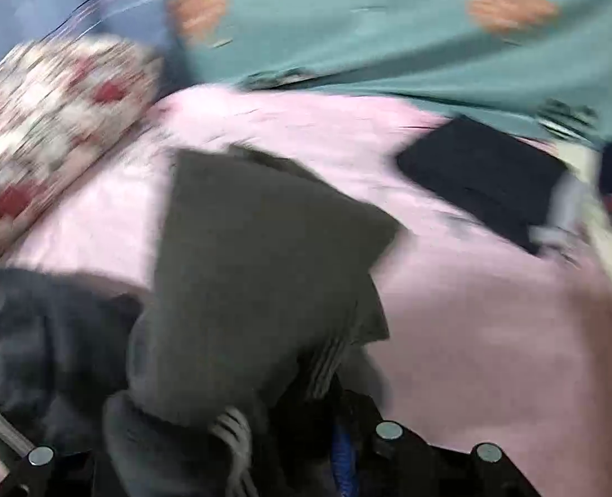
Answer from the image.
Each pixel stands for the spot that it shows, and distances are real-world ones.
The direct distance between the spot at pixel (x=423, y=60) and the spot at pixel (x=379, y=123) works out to 153 mm.
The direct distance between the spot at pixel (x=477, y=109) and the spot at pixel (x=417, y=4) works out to 221 mm.
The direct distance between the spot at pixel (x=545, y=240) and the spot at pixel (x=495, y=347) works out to 161 mm.
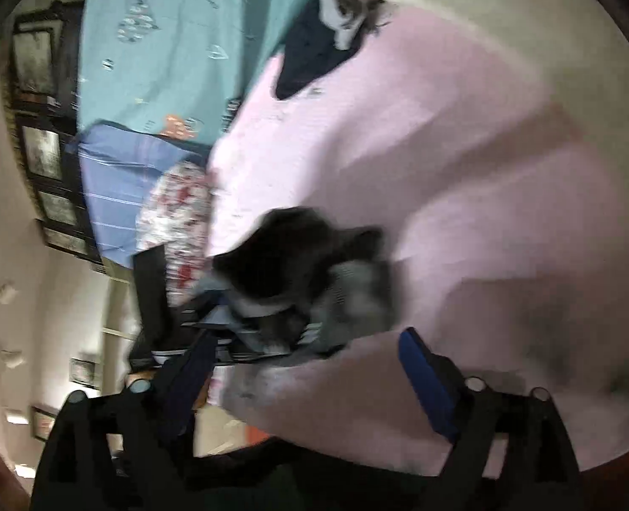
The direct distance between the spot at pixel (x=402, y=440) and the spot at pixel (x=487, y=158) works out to 155 mm.
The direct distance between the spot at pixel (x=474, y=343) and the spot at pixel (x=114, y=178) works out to 1338 mm.
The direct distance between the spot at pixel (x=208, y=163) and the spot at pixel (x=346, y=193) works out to 820 mm.
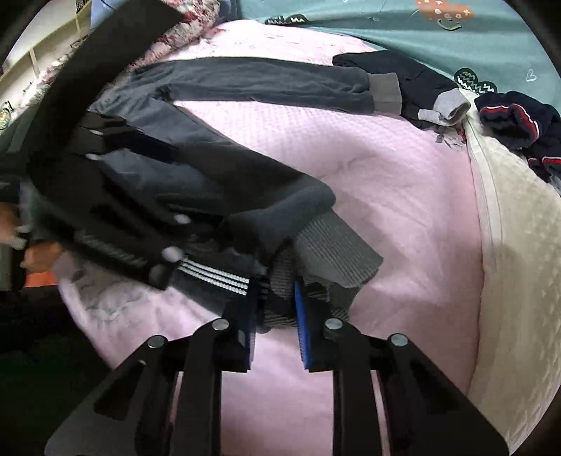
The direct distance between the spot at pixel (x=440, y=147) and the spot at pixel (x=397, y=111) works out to 93 mm.
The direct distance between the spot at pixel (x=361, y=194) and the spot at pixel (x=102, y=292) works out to 245 mm.
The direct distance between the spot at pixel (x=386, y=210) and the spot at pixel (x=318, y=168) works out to 79 mm.
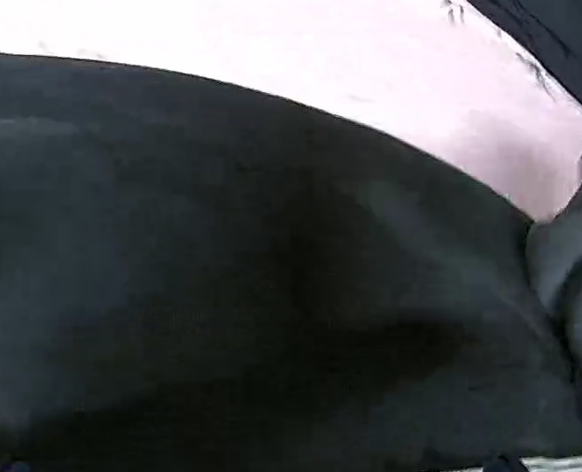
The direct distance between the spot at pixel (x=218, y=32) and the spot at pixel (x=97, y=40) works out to 73 mm.
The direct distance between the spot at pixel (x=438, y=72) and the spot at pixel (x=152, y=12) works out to 213 mm.
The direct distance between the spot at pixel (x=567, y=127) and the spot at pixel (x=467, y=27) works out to 130 mm.
